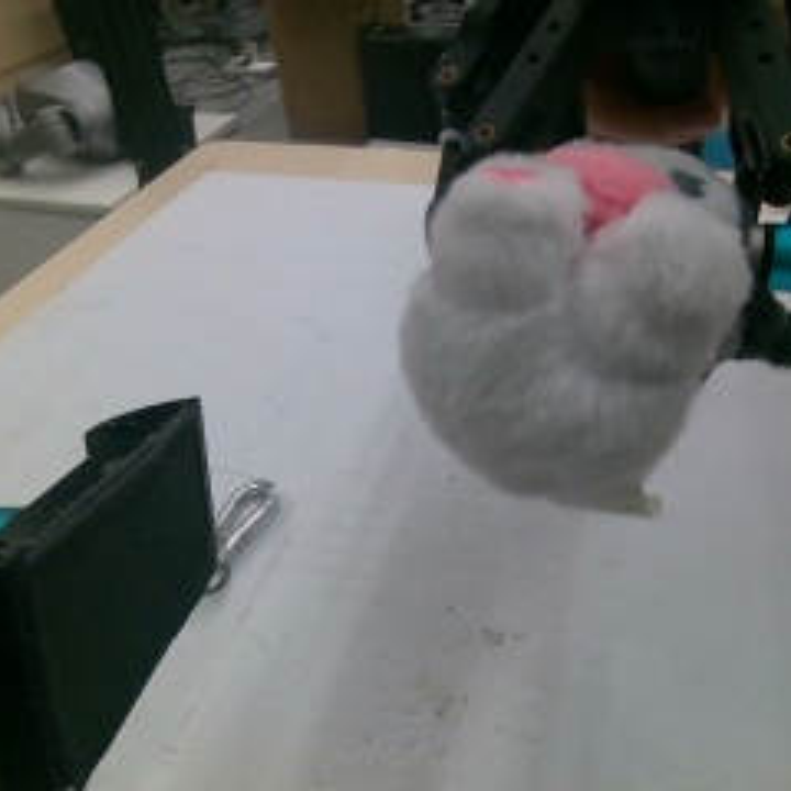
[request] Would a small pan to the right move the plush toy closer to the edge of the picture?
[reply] no
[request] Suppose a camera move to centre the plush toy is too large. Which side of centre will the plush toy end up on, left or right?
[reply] left
